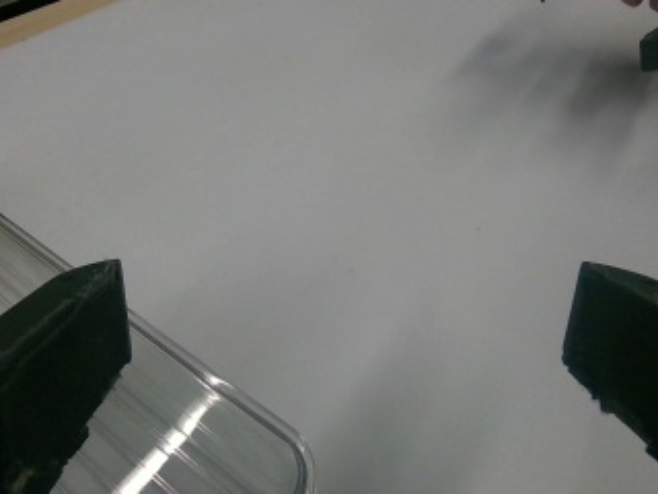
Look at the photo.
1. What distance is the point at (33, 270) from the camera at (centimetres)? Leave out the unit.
19.1
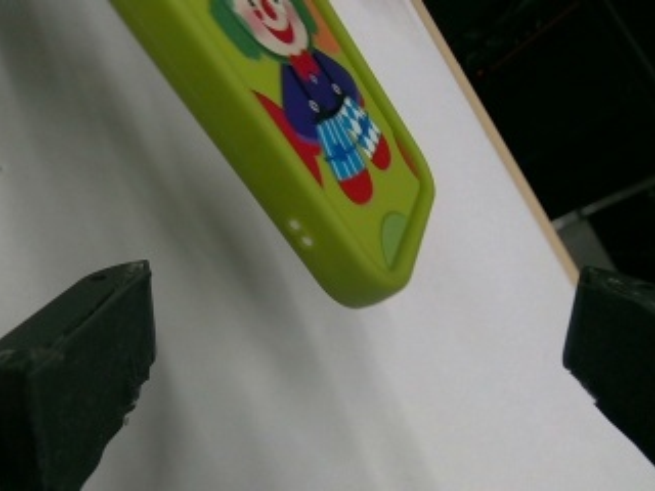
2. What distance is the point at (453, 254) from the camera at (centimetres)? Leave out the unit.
28.0
